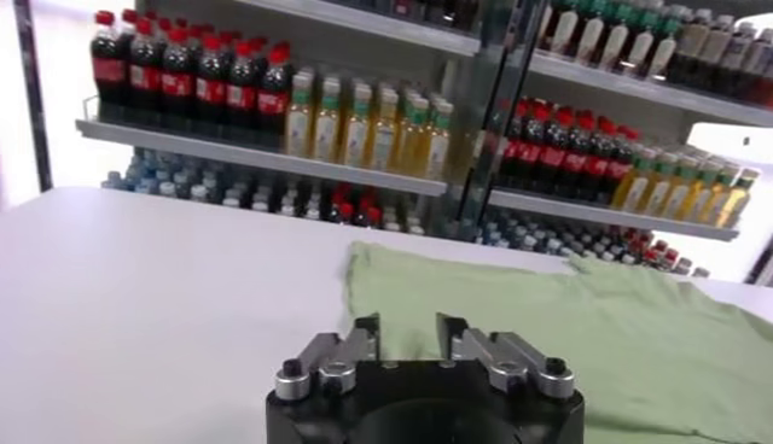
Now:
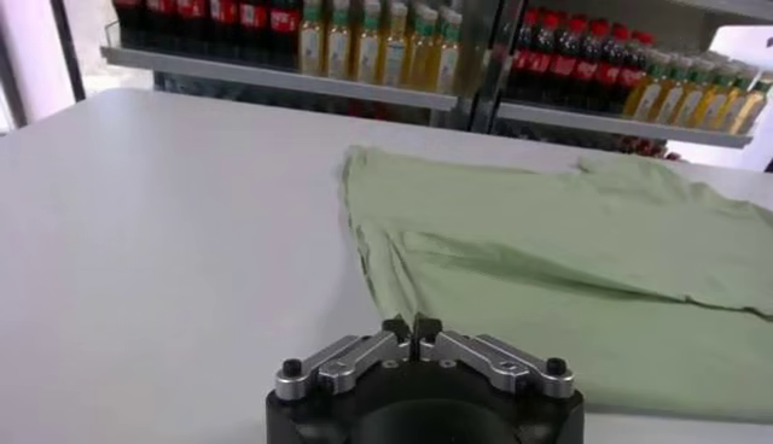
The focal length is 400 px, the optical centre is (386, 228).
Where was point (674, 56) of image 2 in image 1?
[658, 151]
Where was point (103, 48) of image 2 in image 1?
[79, 122]
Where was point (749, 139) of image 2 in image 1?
[735, 233]
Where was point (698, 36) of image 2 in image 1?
[677, 132]
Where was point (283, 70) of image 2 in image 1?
[267, 150]
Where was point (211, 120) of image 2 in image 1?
[170, 228]
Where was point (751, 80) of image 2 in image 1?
[733, 176]
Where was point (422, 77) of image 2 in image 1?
[411, 163]
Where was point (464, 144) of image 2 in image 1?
[459, 257]
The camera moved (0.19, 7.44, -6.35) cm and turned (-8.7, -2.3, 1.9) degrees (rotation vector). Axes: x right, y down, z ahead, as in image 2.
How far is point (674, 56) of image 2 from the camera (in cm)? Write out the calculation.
In image 1: (658, 151)
Lens distortion: small
Without the rotation = (658, 151) rotated by (8.7, 2.3, -1.9) degrees = (691, 72)
Shift in x = 691 - 674 = 17 px
Pixels from centre = 691 - 386 = 305 px
Depth = (focal length * move right - pixels from centre * move ahead) / shift = (400 * 0.19 - 305 * (-6.35)) / 17 = (76 - (-1936.75)) / 17 = 2012.75 / 17 = 118.4 cm
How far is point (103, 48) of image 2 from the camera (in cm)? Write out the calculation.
In image 1: (79, 122)
Lens distortion: small
Without the rotation = (79, 122) rotated by (8.7, 2.3, -1.9) degrees = (85, 69)
Shift in y = 69 - 48 = 21 px
Pixels from centre = 69 - 228 = -159 px
Depth = (focal length * move down - pixels from centre * move ahead) / shift = (400 * 7.44 - (-159) * (-6.35)) / 21 = (2976 - 1009.65) / 21 = 1966.35 / 21 = 93.6 cm
